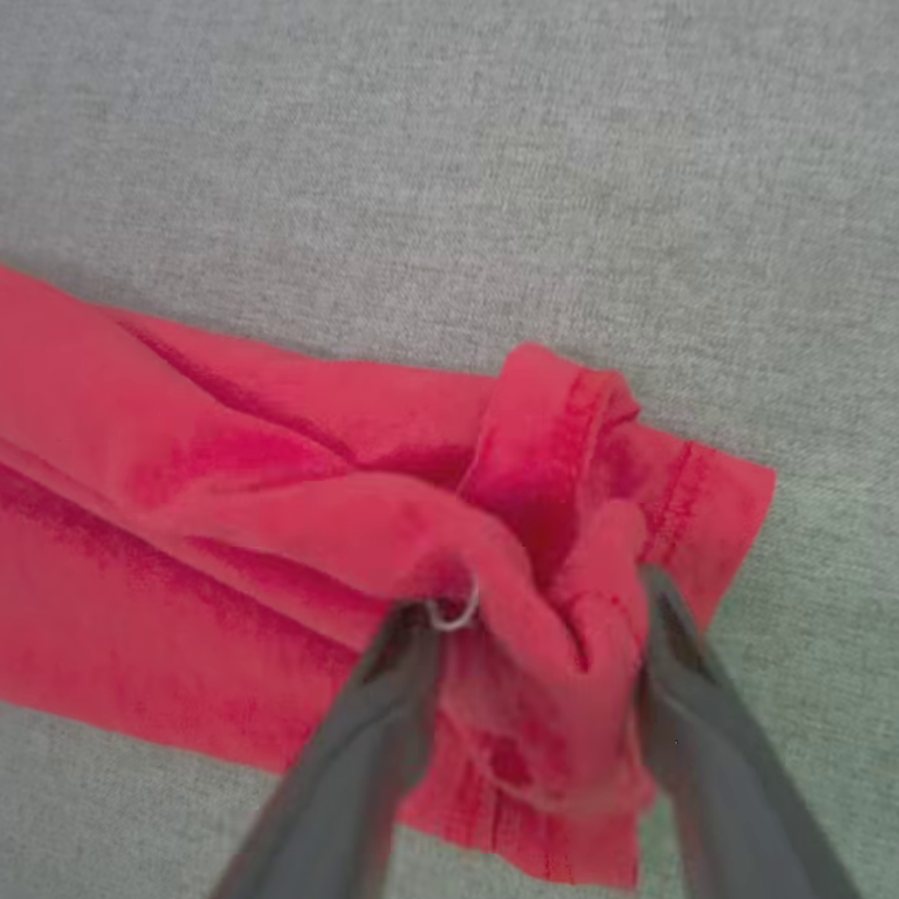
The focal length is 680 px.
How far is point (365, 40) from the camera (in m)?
0.167
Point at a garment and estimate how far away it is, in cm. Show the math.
Position in the image: (50, 499)
Edges: (71, 716), (194, 329)
Apparent size = sqrt((194 - 71)**2 + (716 - 329)**2) = 406 px
Real size ~ 10.1 cm
Depth = focal length * real size / apparent size = 680 * 10.1 / 406 = 16.9 cm
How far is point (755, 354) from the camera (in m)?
0.139
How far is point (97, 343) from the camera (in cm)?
15.2
